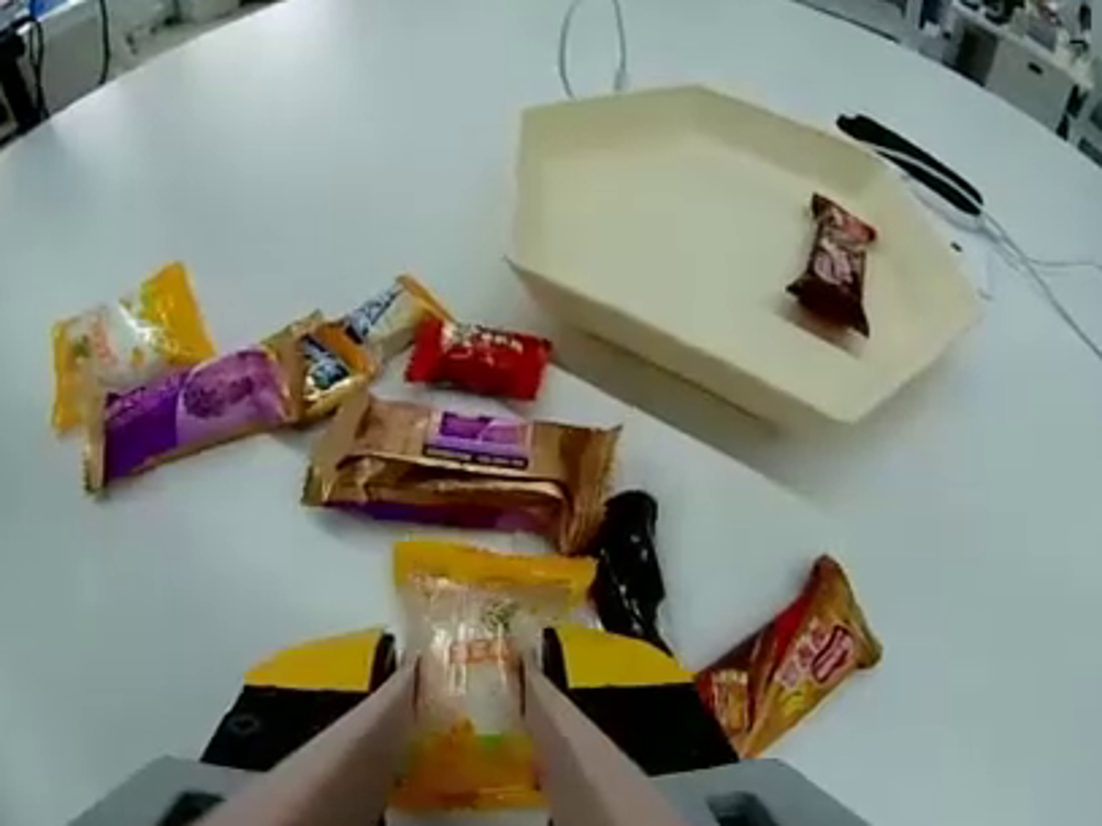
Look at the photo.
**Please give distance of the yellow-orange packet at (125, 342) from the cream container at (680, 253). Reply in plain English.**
A string stretched from the yellow-orange packet at (125, 342) to the cream container at (680, 253) would measure 219 millimetres.

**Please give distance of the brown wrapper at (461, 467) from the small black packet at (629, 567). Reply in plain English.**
A string stretched from the brown wrapper at (461, 467) to the small black packet at (629, 567) would measure 50 millimetres.

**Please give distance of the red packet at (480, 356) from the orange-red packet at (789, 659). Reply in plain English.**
A string stretched from the red packet at (480, 356) to the orange-red packet at (789, 659) would measure 126 millimetres.

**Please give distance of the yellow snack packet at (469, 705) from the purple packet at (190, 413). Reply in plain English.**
A string stretched from the yellow snack packet at (469, 705) to the purple packet at (190, 413) would measure 119 millimetres.

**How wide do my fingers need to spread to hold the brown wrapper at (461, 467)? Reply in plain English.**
Edge to edge, the brown wrapper at (461, 467) spans 31 millimetres.

